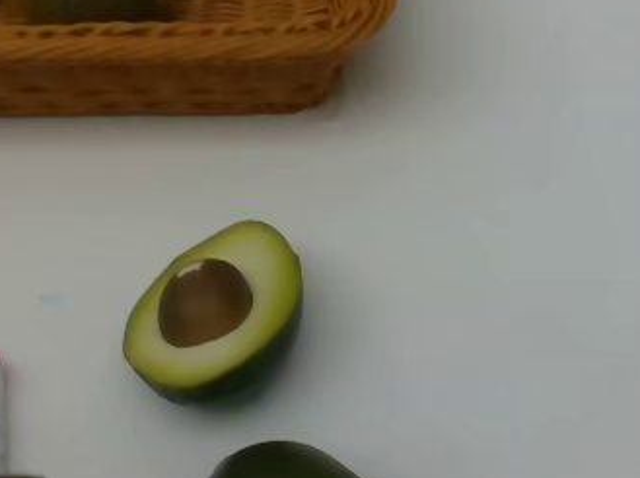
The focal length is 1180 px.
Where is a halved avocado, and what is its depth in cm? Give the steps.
Position in the image: (214, 323)
Endpoints: (152, 387), (291, 248)
Size in pixels = sqrt((291 - 152)^2 + (387 - 248)^2) = 197 px
Physical size ≈ 7.5 cm
Distance from the camera = focal length * physical size / size in pixels = 1180 * 7.5 / 197 = 44.9 cm
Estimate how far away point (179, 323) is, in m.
0.429
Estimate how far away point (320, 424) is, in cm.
44.9
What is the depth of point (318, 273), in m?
0.497
